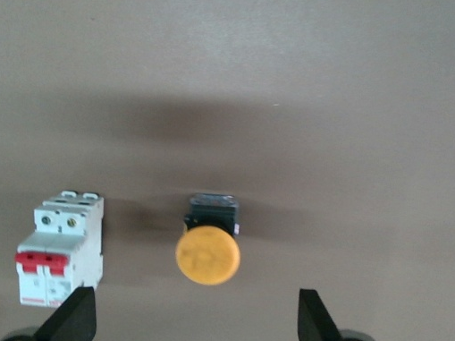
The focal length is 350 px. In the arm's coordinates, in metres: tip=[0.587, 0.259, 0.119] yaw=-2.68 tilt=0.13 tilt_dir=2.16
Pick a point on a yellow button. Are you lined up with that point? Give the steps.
Yellow button: pixel (207, 253)
Where the gripper would land: (203, 252)
Error right in the image ≈ 0.003 m
Error up in the image ≈ 0.000 m
Image right, in the arm's axes = (cos(yaw), sin(yaw)) = (cos(-2.68), sin(-2.68)) = (-0.895, -0.445)
Image up, in the arm's axes = (-sin(yaw), cos(yaw)) = (0.445, -0.895)
Move = error right × image right + error up × image up = 0.003 × (-0.895, -0.445) + 0.000 × (0.445, -0.895) = (-0.003, -0.001) m
New position = tip + move = (0.587, 0.259) + (-0.003, -0.001) = (0.584, 0.258) m
Distance to move = √((-0.003)² + (-0.001)²) = 0.003 m
Lined up (within 0.02 m)? 0.003 < 0.02, so yes
